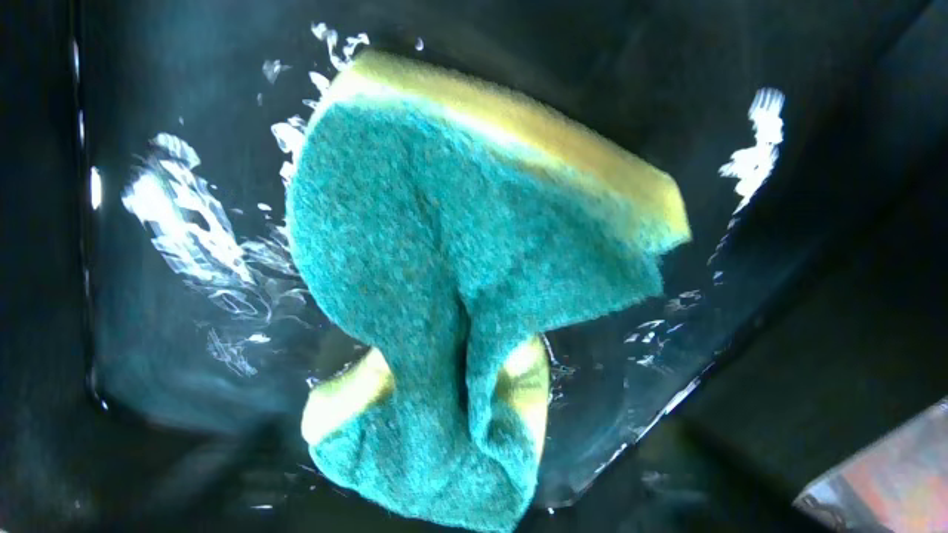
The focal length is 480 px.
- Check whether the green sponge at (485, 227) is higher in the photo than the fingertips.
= yes
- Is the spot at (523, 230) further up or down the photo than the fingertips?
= up
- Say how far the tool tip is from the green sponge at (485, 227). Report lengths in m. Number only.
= 0.04
